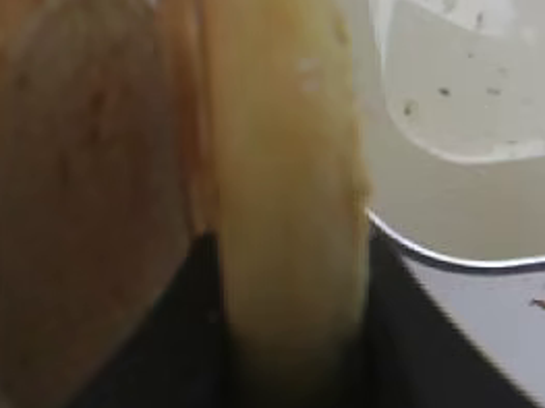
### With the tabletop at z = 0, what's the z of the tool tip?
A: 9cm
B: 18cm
A: 9cm

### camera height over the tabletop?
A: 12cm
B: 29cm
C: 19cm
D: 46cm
C: 19cm

